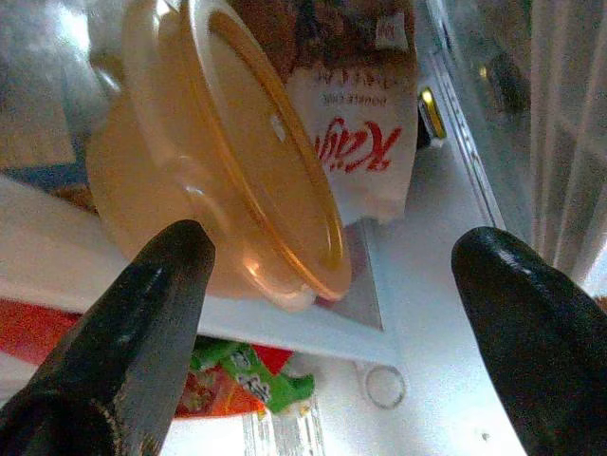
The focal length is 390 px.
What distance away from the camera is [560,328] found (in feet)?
0.211

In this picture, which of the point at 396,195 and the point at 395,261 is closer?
the point at 396,195

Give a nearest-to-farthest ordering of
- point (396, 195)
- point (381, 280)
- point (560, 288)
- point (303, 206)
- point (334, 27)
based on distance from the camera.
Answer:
1. point (560, 288)
2. point (303, 206)
3. point (334, 27)
4. point (396, 195)
5. point (381, 280)

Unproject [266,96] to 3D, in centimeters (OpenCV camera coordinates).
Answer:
(-2.1, -6.8, 20.2)

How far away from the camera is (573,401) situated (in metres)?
0.062

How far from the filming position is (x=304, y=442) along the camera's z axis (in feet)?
1.534

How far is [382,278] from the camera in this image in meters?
0.464

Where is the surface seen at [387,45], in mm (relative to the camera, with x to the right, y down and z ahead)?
(60, -134, 284)

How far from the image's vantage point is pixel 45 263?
122 mm

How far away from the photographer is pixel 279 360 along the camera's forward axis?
1.191 feet

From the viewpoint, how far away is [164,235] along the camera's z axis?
8.8cm

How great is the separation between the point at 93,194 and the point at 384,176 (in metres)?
0.246

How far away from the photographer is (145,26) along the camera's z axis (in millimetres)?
112

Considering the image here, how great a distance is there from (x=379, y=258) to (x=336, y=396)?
0.173 metres

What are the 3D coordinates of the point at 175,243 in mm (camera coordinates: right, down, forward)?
(-29, 4, 84)

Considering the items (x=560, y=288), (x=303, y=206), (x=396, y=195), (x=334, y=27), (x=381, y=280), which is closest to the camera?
(x=560, y=288)

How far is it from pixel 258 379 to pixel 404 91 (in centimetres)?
31.4

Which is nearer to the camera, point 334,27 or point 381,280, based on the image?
point 334,27

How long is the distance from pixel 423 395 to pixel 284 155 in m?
0.343

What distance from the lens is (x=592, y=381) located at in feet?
0.191

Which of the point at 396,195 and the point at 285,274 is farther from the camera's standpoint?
the point at 396,195

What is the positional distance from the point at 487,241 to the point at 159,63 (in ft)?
0.324

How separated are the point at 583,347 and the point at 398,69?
0.275 m
